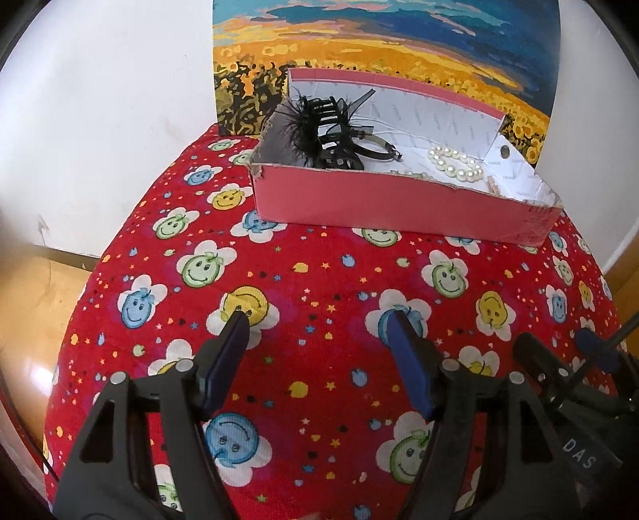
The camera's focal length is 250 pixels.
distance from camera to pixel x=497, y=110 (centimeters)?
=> ~20.0 centimeters
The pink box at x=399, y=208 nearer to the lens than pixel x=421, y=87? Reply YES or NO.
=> YES
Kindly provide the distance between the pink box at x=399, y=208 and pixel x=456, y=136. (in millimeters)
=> ~199 millimeters
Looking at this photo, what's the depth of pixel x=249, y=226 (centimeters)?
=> ~17.2 centimeters
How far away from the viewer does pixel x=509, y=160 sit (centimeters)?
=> ~21.8 centimeters
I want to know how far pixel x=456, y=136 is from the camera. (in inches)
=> ~9.9 inches
